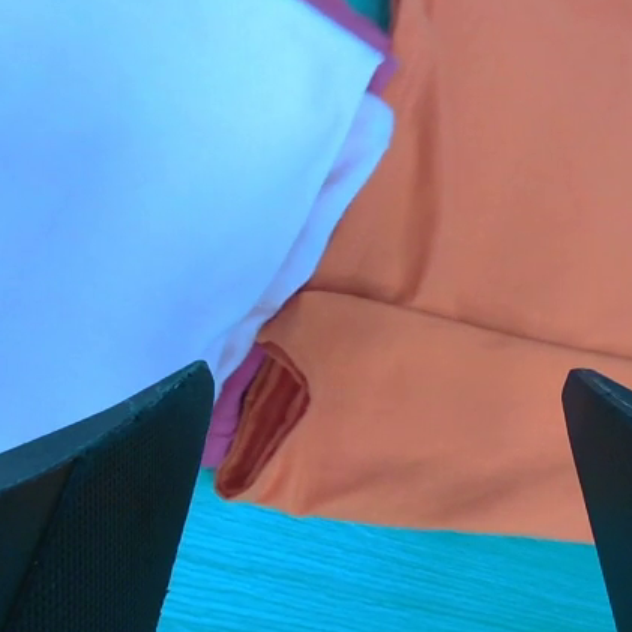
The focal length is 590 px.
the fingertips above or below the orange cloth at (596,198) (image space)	Below.
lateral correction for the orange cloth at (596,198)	Right: 4in.
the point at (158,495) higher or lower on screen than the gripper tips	Lower.
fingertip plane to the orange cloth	7in.
